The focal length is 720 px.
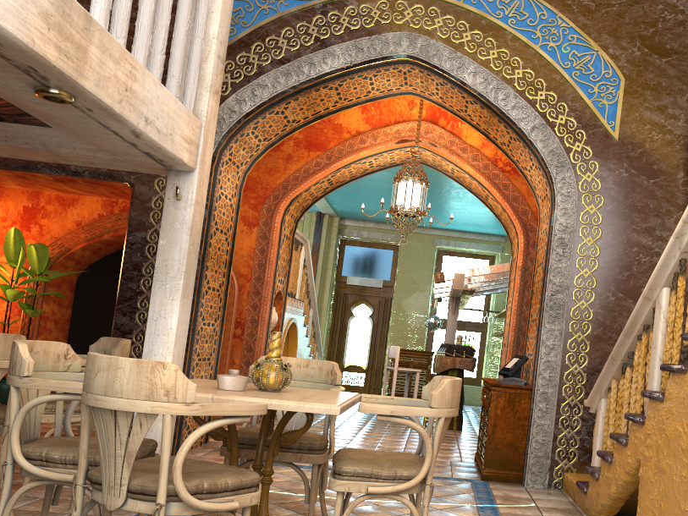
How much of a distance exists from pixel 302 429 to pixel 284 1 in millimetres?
5535

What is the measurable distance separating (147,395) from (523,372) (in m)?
5.97

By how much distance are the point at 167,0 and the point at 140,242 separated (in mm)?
3381

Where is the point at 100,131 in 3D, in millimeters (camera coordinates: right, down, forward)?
(-1468, -763, 4937)

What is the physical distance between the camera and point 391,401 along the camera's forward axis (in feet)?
14.7

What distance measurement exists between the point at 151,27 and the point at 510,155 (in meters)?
4.82

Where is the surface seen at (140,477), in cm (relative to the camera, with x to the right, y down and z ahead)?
(-83, 94, 325)

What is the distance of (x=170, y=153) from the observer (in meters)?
5.31

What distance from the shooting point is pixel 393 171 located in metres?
13.2

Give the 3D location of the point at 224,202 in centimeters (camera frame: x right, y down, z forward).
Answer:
(-128, -60, 850)

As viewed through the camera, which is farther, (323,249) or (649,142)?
(323,249)

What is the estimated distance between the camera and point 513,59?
25.5 feet

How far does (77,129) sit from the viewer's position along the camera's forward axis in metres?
4.97

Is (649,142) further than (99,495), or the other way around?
(649,142)

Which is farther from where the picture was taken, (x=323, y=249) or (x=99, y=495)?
(x=323, y=249)

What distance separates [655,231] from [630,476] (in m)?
3.35

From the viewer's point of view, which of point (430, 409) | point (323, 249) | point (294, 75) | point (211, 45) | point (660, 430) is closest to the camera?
point (430, 409)

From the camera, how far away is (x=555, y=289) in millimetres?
7295

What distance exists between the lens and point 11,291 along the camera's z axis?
35.0 feet

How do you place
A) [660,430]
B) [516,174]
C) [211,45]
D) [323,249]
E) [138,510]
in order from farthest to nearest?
1. [323,249]
2. [516,174]
3. [211,45]
4. [660,430]
5. [138,510]

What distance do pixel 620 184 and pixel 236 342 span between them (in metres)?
6.05

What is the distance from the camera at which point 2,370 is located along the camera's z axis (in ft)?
16.4

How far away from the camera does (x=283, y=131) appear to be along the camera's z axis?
29.3 feet
